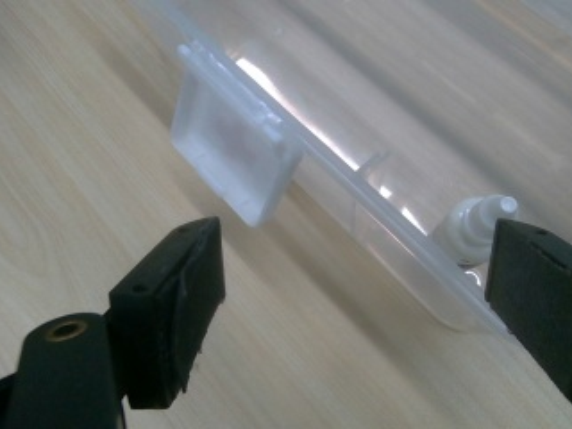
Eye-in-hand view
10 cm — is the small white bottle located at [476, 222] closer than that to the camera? No
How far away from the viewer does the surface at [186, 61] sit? Roughly 16.2 cm
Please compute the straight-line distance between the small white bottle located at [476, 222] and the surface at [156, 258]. Roughly 14.0 cm
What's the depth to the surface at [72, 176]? Roughly 27.2 cm
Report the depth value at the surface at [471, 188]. Roughly 23.0 cm
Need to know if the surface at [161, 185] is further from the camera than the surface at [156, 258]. Yes
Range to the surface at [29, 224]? Roughly 26.7 cm
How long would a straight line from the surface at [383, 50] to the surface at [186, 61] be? Roughly 15.6 cm
